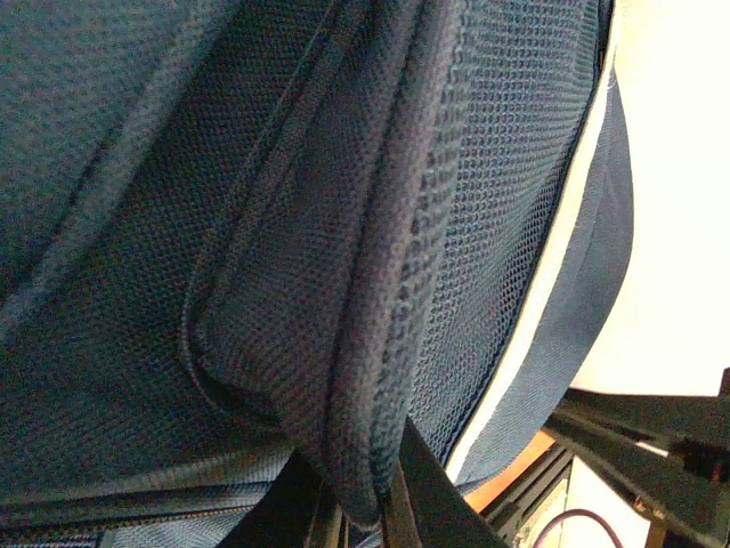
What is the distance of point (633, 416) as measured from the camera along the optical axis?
0.599 ft

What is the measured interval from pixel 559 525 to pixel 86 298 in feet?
2.295

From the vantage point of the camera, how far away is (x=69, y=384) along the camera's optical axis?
3.28 inches

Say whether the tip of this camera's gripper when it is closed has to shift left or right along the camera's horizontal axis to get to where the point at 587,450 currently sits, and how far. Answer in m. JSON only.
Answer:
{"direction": "right", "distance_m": 0.095}

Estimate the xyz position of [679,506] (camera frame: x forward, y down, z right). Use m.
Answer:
(0.161, 0.084, 0.116)

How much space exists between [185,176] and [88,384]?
0.044m

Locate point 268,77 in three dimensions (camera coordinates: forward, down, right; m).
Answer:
(0.084, -0.038, -0.017)

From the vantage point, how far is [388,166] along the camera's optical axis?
0.208ft

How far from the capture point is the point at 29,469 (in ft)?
0.255

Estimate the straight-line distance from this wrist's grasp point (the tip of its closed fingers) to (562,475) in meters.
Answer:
0.620

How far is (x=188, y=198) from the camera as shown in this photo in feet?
0.277

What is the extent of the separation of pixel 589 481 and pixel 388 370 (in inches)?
27.30

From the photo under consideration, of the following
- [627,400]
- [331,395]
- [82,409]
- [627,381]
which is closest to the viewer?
[331,395]

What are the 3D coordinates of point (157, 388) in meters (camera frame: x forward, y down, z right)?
(0.087, 0.022, -0.040)

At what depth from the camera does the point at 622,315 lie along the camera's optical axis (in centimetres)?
56.6

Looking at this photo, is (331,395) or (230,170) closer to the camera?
(331,395)

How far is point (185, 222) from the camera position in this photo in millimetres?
84

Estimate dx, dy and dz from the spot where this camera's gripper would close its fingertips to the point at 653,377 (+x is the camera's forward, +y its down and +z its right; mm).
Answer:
(463, 93, 369)

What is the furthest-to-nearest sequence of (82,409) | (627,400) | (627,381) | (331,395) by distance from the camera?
(627,381), (627,400), (82,409), (331,395)

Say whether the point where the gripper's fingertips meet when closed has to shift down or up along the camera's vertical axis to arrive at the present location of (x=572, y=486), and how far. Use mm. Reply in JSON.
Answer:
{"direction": "down", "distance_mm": 267}

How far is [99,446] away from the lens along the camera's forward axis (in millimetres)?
84

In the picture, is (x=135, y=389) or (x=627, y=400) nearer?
(x=135, y=389)

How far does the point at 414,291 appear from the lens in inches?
2.56

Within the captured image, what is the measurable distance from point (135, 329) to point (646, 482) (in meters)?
0.187

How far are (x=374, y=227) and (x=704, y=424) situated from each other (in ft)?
0.581

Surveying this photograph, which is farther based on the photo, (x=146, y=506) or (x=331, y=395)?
(x=146, y=506)
